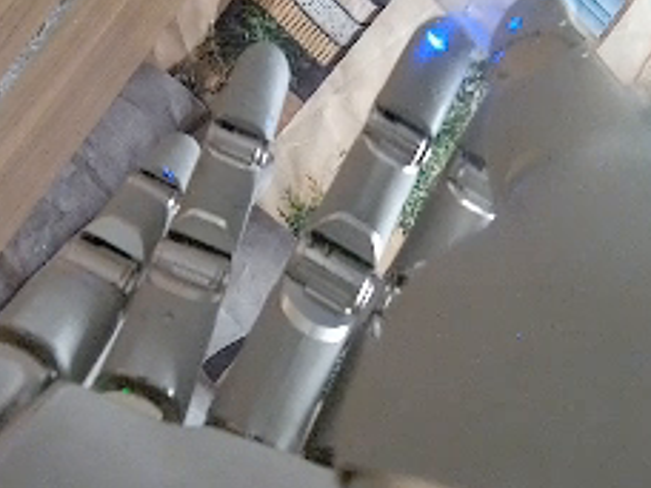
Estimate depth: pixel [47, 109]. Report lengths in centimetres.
46.8 cm

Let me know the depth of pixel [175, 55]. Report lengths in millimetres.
654 mm

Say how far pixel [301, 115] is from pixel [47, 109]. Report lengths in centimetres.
27.3 cm

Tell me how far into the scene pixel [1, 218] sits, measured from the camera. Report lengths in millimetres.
531 mm

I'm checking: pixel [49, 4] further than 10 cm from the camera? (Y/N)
Y

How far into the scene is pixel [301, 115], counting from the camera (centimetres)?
66.9 cm

